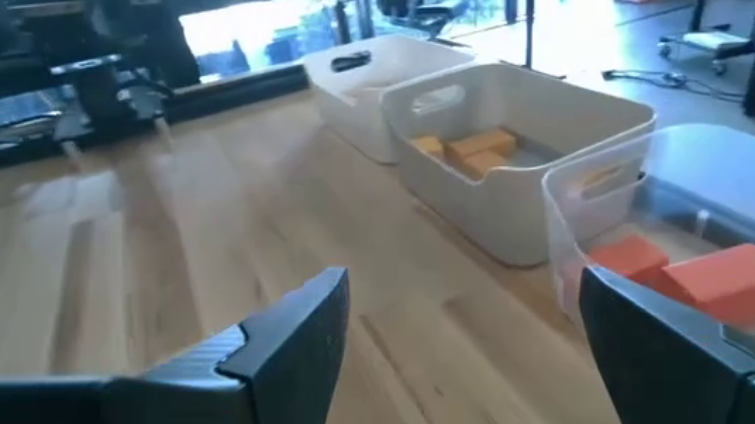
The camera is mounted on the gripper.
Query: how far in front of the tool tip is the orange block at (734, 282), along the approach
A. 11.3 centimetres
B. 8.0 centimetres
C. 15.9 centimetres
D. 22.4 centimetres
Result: A
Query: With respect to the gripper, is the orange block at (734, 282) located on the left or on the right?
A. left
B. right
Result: B
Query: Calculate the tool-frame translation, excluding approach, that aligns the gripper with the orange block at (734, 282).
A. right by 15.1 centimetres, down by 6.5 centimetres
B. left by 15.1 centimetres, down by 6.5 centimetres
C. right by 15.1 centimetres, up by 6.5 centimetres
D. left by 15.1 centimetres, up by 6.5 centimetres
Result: A
